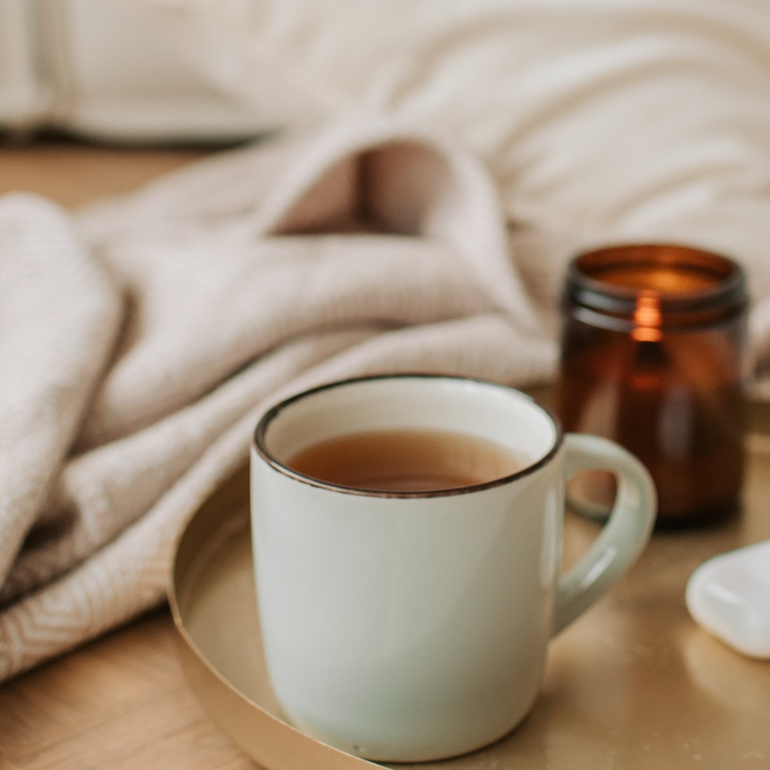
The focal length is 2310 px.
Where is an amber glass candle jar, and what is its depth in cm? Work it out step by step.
Location: (659, 371)
Endpoints: (636, 245), (685, 523)
Span in pixels = sqrt((685 - 636)^2 + (523 - 245)^2) = 282 px
Physical span: about 10.0 cm
Distance from the camera = focal length * physical span / span in pixels = 2310 * 10.0 / 282 = 81.9 cm
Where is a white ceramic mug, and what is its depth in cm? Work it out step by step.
Location: (426, 569)
Endpoints: (283, 708), (560, 434)
Span in pixels = sqrt((560 - 283)^2 + (708 - 434)^2) = 390 px
Physical span: about 11.2 cm
Distance from the camera = focal length * physical span / span in pixels = 2310 * 11.2 / 390 = 66.3 cm
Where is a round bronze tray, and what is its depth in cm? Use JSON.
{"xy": [702, 702], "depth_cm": 70.3}
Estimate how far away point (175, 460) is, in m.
0.824
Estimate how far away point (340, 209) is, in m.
1.068
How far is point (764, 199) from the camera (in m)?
1.070
